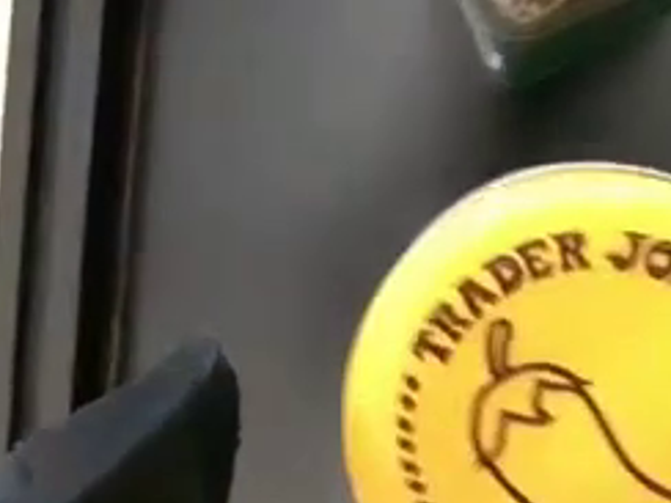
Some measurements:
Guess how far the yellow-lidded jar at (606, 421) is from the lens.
Roughly 73 millimetres

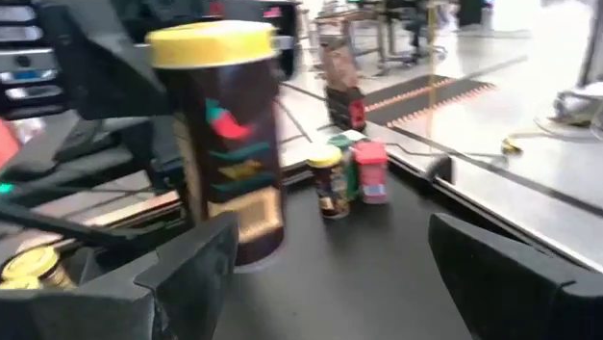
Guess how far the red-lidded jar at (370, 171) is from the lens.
Roughly 500 millimetres

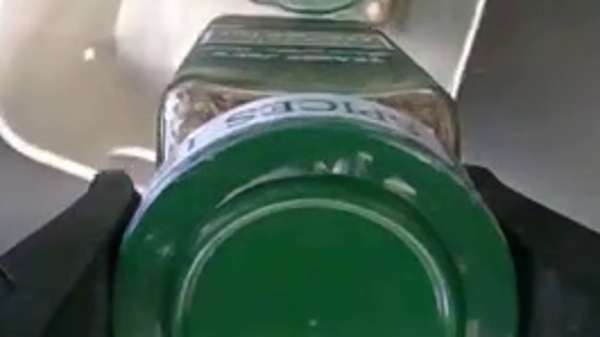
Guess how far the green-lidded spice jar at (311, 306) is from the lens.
Roughly 81 millimetres

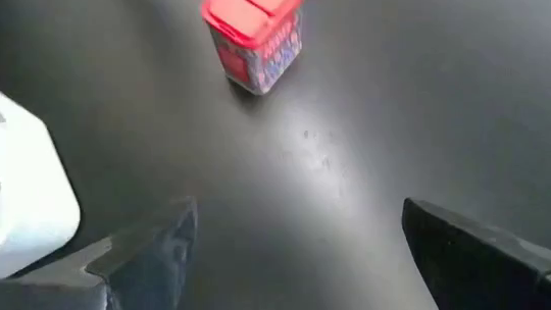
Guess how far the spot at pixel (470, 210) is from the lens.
Roughly 264 millimetres

